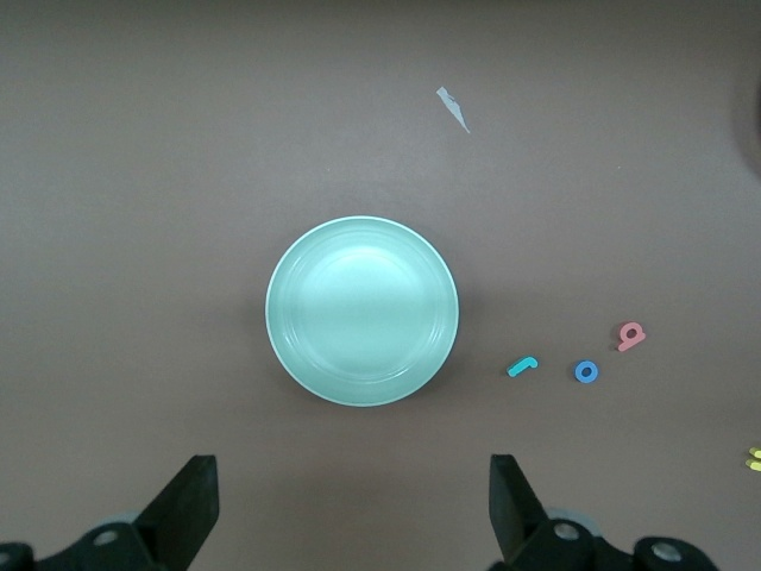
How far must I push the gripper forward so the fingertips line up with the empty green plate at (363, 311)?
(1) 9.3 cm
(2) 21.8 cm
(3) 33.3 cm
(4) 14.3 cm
3
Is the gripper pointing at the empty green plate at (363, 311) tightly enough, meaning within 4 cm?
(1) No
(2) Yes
2
